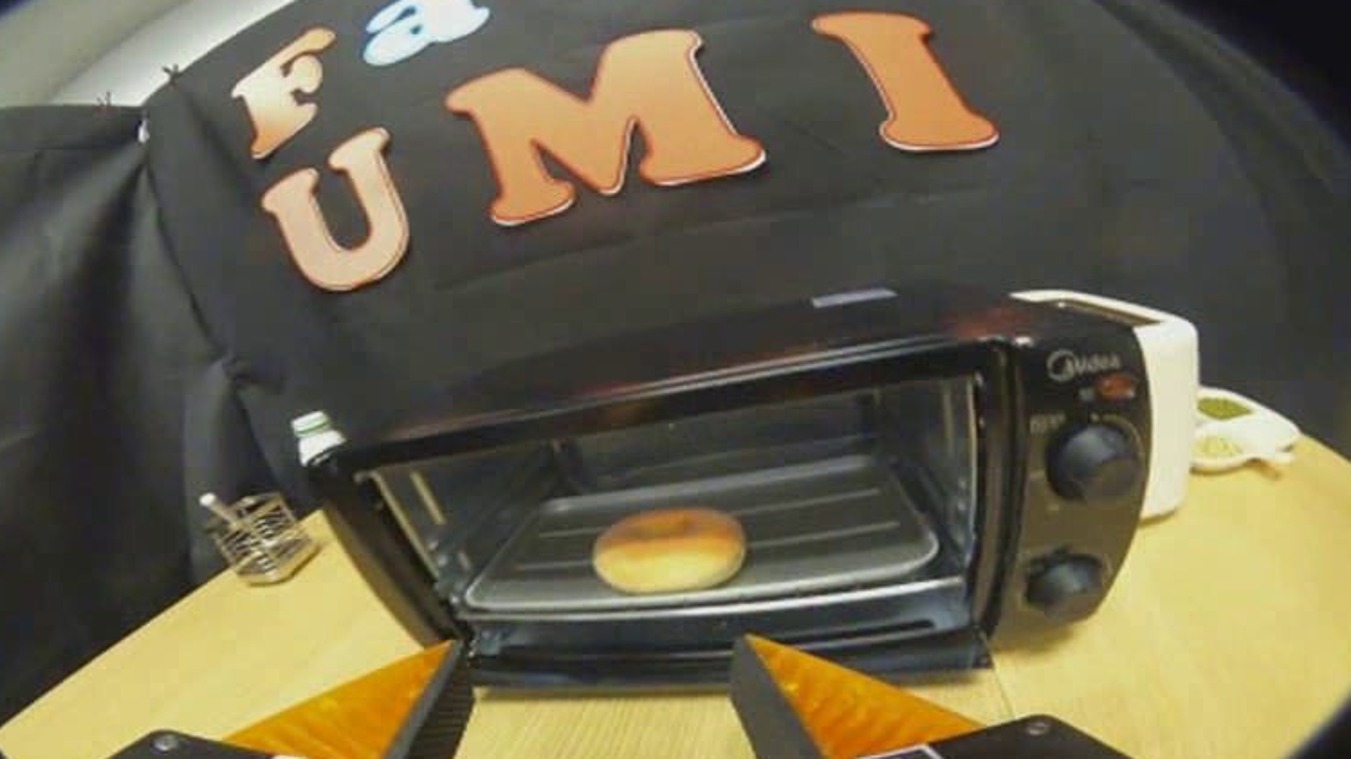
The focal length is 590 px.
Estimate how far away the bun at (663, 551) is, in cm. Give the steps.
True size ~ 7.4 cm
Opposite edges: (593, 557), (748, 545)
Apparent size = sqrt((748 - 593)**2 + (557 - 545)**2) = 155 px
Distance from the camera = focal length * true size / apparent size = 590 * 7.4 / 155 = 28.2 cm
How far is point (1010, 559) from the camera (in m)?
0.20
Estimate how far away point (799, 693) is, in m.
0.11
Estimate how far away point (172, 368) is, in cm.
102.9
